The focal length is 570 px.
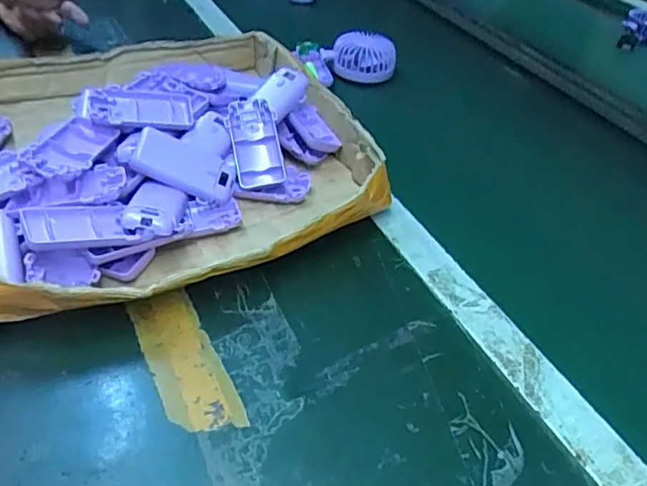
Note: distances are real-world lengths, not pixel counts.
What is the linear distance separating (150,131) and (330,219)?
19.0 cm

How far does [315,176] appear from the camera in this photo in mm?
603

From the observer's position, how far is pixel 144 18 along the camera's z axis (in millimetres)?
906

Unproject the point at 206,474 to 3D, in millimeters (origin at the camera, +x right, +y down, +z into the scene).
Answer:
(-75, 147, 364)

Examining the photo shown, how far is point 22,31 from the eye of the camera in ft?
2.752

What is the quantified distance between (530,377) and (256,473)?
0.713ft

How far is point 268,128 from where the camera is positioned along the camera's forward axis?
586mm

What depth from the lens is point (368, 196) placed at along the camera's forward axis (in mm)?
514

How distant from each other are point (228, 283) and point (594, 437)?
30.3cm

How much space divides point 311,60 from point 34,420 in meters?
0.621

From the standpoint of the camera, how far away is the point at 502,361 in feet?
1.458

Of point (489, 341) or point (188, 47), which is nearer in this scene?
point (489, 341)

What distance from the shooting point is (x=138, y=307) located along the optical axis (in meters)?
0.466

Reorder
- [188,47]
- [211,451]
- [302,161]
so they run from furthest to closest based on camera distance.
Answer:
1. [188,47]
2. [302,161]
3. [211,451]

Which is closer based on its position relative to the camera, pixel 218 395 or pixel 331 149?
pixel 218 395

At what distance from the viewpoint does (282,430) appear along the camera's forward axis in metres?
0.391

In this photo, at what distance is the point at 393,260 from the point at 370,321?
0.263 ft

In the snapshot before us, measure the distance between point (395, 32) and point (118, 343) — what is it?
3.335ft

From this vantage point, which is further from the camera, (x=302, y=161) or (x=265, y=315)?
(x=302, y=161)

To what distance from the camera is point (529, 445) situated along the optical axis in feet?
1.309

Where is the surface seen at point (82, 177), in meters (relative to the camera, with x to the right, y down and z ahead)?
(-0.208, -0.057, 0.493)

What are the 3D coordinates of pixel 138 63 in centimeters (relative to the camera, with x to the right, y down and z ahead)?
(-23.9, -23.0, 73.5)

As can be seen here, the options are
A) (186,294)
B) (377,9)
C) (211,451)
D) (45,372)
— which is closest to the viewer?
(211,451)
